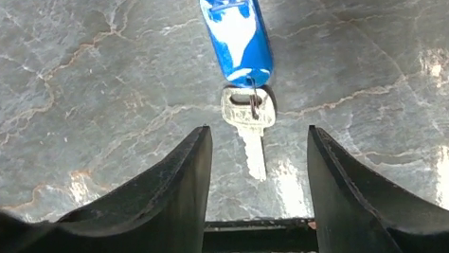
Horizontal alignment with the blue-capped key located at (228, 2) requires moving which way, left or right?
left
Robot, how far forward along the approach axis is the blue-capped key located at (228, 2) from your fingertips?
46 millimetres
